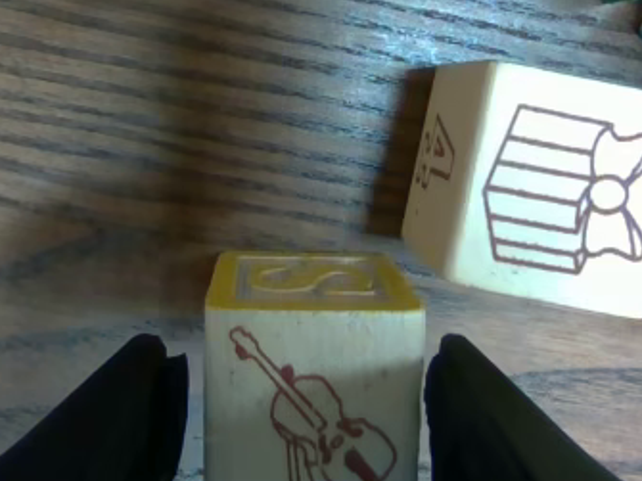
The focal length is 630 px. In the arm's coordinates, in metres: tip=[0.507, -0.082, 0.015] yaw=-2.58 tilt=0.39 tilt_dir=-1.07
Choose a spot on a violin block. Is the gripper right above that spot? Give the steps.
Violin block: pixel (313, 313)
Spot straight below the gripper: (277, 370)
Error right in the picture ≈ 0.005 m
Error up in the picture ≈ 0.013 m
Picture right, in the arm's axes = (cos(yaw), sin(yaw)) = (cos(-2.58), sin(-2.58)) = (-0.846, -0.533)
Picture up, in the arm's axes = (-sin(yaw), cos(yaw)) = (0.533, -0.846)
Move = error right × picture right + error up × picture up = 0.005 × (-0.846, -0.533) + 0.013 × (0.533, -0.846) = (0.003, -0.014) m
Goal = tip + move = (0.507, -0.082) + (0.003, -0.014) = (0.510, -0.096) m
Distance to move = √(0.003² + (-0.014)²) = 0.014 m
Lined up (within 0.02 m)? 0.014 < 0.02, so yes
